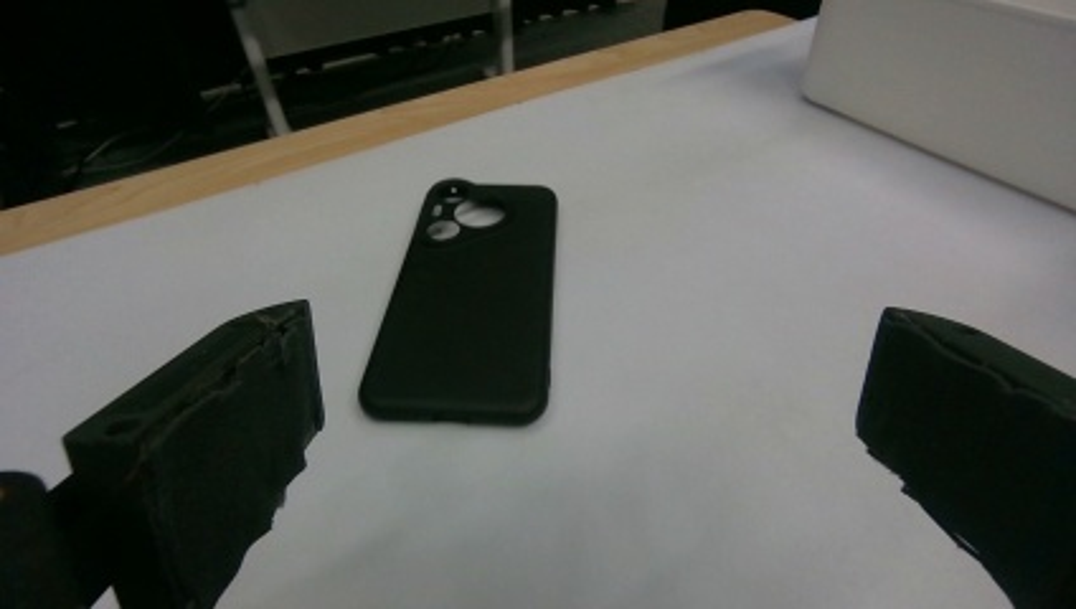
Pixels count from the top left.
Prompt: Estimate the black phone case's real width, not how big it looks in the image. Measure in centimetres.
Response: 7.5 cm.

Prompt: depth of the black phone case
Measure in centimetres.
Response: 23.1 cm.

